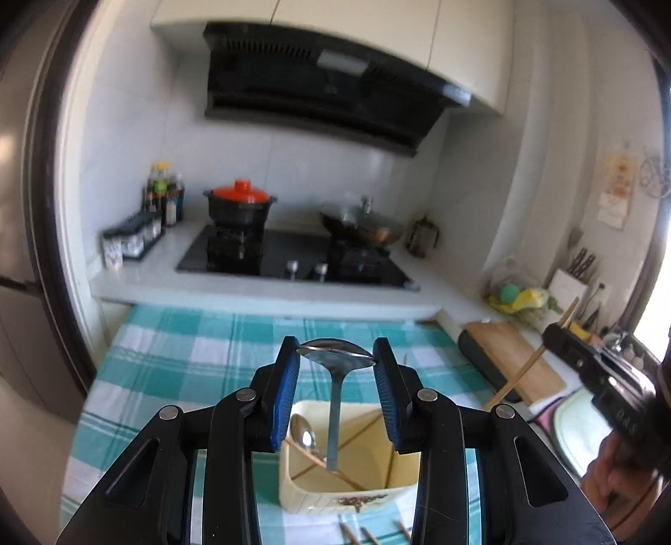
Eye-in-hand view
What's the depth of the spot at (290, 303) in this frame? approx. 25 in
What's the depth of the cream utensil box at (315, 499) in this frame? approx. 8 in
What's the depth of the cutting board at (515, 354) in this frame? approx. 22 in
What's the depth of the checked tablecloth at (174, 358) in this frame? approx. 17 in
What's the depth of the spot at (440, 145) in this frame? approx. 44 in
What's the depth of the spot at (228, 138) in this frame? approx. 36 in
